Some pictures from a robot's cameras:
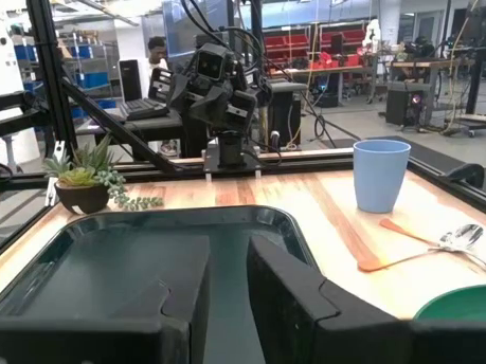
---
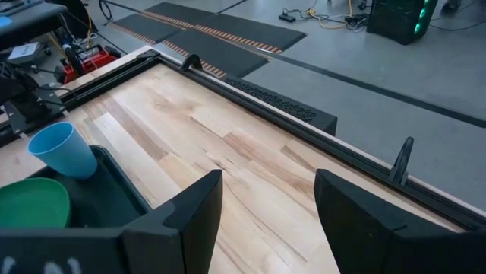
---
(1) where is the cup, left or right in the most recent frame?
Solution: left
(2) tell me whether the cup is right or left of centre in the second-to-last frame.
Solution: right
